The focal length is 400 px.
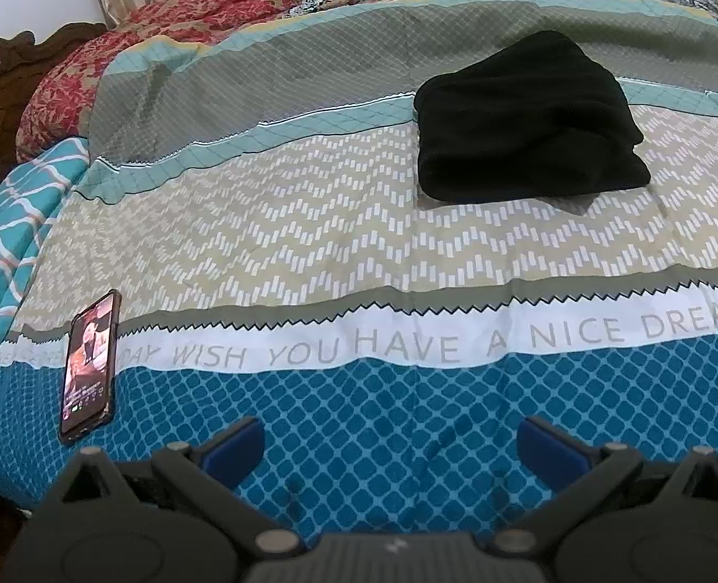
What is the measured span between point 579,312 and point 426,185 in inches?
6.47

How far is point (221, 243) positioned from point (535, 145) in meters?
0.295

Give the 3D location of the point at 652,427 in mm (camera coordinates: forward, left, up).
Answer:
(169, -158, -71)

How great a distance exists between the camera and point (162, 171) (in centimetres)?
57.1

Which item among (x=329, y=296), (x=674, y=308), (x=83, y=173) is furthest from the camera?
(x=83, y=173)

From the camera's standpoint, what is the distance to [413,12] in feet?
1.789

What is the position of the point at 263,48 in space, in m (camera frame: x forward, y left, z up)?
(0.617, 0.177, 0.434)

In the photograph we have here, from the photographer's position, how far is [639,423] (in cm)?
17.3

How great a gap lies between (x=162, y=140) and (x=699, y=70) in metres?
0.929

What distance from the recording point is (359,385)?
0.238 metres

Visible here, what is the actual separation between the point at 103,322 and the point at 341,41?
54.5 centimetres

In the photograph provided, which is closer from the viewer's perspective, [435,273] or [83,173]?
[435,273]

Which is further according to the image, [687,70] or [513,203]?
[687,70]

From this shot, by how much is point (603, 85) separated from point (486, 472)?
330 millimetres

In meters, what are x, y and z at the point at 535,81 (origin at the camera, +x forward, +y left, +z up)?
(0.301, -0.150, 0.191)

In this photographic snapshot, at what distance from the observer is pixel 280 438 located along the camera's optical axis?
0.225 m

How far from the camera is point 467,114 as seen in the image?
319 millimetres

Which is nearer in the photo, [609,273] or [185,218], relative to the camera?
[609,273]

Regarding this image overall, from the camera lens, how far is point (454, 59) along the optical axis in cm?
54.9

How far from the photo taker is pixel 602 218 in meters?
0.276

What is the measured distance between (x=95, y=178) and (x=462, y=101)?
640 millimetres

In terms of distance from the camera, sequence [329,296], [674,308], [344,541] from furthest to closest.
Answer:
[329,296] > [674,308] > [344,541]

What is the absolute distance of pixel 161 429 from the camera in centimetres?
25.5
